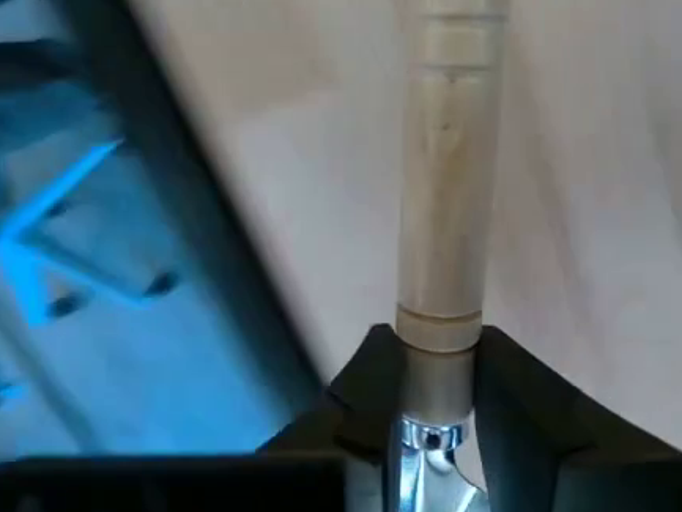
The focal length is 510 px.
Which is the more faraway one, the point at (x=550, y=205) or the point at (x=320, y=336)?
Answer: the point at (x=320, y=336)
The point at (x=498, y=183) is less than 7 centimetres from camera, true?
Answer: no
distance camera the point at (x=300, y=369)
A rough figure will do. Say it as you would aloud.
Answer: nineteen centimetres
